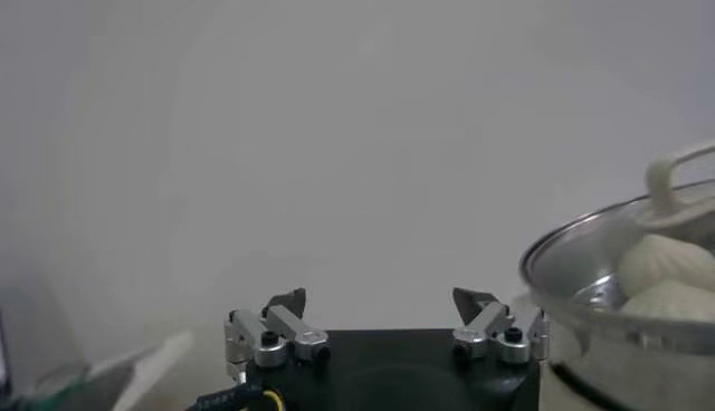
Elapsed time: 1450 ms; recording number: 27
Q: From where the camera stands, is the spot at [242, 142] or the steamer at [582, 334] closer?
A: steamer at [582, 334]
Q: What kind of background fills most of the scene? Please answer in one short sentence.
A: The background is a plain, pale grey surface.
Q: Report the depth value at the spot at [190, 27]. Give it in millimetres. Number only.
A: 618
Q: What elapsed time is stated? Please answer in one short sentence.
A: The stated elapsed time is 1450 ms.
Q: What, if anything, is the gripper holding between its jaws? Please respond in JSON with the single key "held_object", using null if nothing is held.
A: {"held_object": null}
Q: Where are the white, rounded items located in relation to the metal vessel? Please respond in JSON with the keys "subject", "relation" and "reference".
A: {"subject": "white rounded items", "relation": "in", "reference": "metal vessel"}
